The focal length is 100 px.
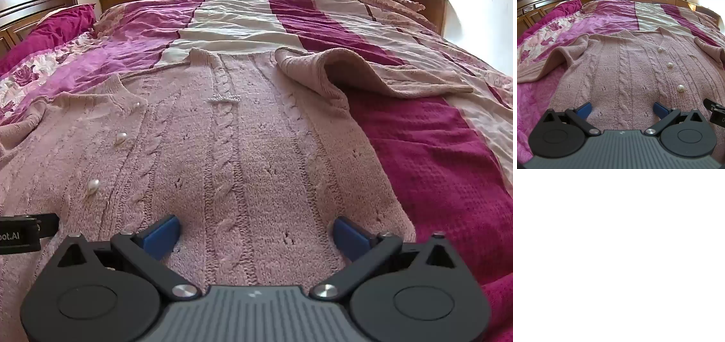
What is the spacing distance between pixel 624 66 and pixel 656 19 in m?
0.454

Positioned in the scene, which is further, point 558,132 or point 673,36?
point 673,36

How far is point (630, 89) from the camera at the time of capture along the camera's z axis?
0.534 ft

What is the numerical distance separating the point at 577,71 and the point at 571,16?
932 millimetres

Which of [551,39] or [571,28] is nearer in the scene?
[551,39]

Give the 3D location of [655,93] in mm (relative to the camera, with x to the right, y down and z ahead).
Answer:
(57, 22, 155)

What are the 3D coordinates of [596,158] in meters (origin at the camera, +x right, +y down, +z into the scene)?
(-0.014, 0.042, 0.037)

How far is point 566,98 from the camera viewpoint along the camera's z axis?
5.81 inches

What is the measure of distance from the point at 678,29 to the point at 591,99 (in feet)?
1.680

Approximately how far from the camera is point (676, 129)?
0.055 meters

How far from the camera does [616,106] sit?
0.475 feet

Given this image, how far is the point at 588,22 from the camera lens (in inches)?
19.68

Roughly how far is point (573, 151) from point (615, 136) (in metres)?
0.029

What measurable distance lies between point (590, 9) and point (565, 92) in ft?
3.781

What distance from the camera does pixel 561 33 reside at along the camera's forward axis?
42.8 centimetres

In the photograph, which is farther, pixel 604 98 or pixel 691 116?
pixel 604 98

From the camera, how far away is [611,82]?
0.177 m

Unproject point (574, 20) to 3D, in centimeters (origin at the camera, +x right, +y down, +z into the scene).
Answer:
(-43.2, -54.1, 67.7)

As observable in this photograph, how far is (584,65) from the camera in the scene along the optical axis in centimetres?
21.3

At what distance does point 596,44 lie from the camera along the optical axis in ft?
0.942

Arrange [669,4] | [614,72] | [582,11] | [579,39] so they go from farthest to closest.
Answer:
[669,4], [582,11], [579,39], [614,72]

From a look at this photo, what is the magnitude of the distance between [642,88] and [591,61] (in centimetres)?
13.9

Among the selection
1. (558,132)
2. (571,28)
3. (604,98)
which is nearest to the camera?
(558,132)
